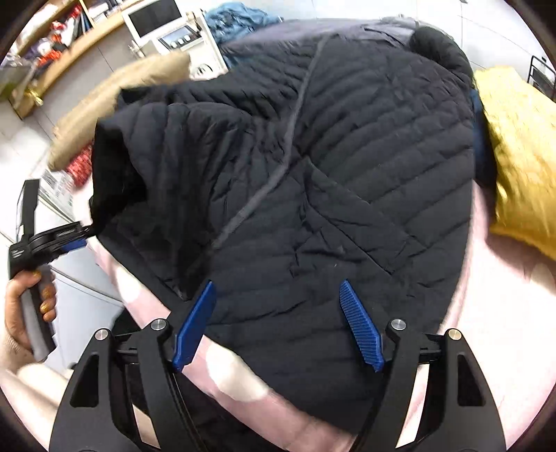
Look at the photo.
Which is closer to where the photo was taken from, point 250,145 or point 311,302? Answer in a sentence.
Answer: Out of point 250,145 and point 311,302, closest to the camera is point 311,302.
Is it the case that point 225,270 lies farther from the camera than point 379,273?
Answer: yes
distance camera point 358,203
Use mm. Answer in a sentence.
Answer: The picture puts point 358,203 at a depth of 158 mm.
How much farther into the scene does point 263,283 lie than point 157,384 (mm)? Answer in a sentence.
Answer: The front-to-back separation from point 157,384 back to point 263,283 is 127 mm.
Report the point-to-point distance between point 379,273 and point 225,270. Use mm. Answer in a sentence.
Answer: In the real scene, point 379,273 and point 225,270 are separated by 130 mm, point to point.
